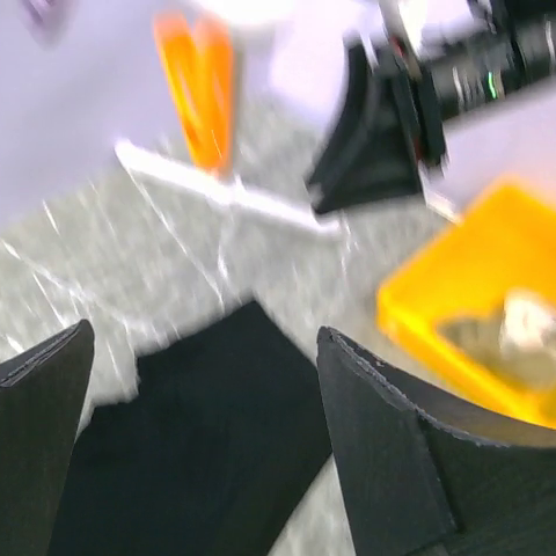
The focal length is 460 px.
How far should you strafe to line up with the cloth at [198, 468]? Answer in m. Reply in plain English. The off-center distance of the cloth at [198, 468] from the gripper centerline is 0.020 m left.
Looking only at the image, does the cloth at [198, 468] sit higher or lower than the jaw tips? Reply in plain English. In the image, the cloth at [198, 468] appears lower than the jaw tips.
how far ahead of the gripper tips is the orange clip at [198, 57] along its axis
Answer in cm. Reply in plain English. Depth-wise, along the approach, the orange clip at [198, 57] lies in front of the fingers by 8.9 cm.
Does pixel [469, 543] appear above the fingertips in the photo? No.
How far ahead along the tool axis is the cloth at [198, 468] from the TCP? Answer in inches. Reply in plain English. The fingertips would draw even with the cloth at [198, 468] after a forward move of 2.7 in.
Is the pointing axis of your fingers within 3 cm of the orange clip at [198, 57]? No
